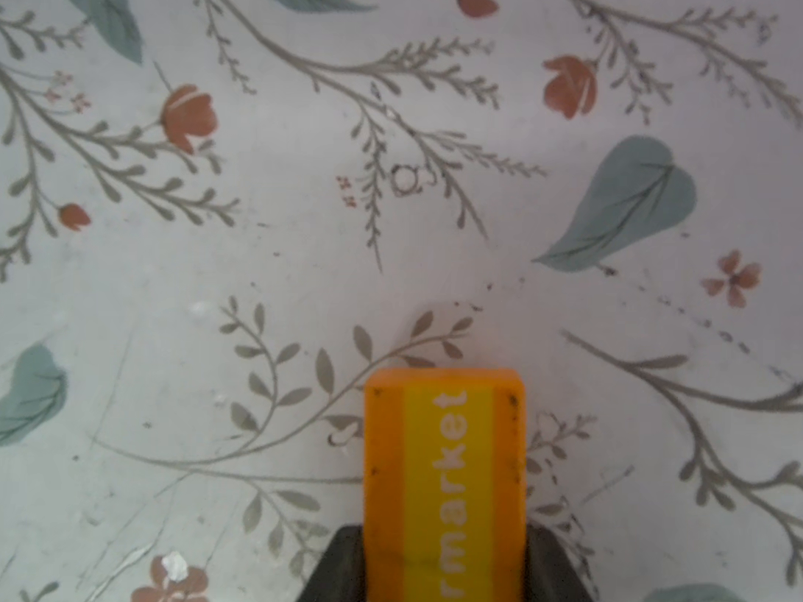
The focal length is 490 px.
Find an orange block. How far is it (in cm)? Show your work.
Pixel: (444, 423)
Endpoints: (365, 549), (524, 549)
Apparent span = 524 - 365 = 159 px
Actual span: about 2.7 cm
Distance = focal length * actual span / apparent span = 490 * 2.7 / 159 = 8.3 cm
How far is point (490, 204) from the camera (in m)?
0.101
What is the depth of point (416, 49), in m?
0.100
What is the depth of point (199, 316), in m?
0.102
